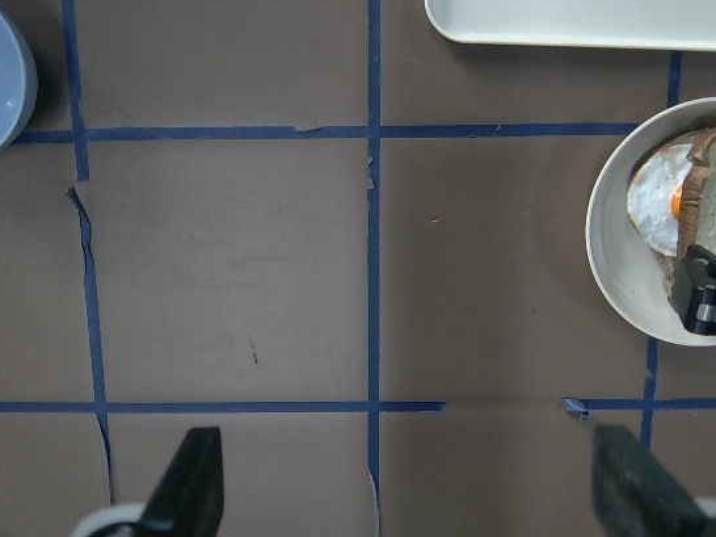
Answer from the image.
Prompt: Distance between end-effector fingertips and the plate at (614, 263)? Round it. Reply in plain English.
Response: 0.40 m in a straight line.

